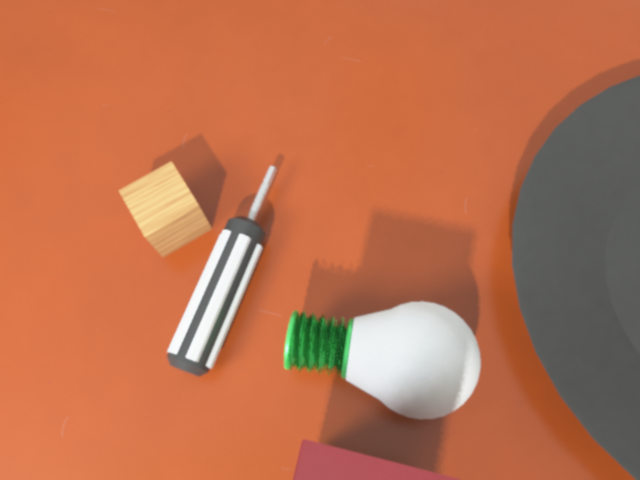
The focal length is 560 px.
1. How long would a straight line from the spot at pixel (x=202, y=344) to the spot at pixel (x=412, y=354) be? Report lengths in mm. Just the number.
91
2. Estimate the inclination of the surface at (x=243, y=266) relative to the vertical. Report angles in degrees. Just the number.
37
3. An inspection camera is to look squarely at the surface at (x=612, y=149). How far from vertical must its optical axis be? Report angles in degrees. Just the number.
20
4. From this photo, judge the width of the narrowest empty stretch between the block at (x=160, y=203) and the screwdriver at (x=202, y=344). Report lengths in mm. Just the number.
9
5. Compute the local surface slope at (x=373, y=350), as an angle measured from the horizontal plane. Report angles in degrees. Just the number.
23
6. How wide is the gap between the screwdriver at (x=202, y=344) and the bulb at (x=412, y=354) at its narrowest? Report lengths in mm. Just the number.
28
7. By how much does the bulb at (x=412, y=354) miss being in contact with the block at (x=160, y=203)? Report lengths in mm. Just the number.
66
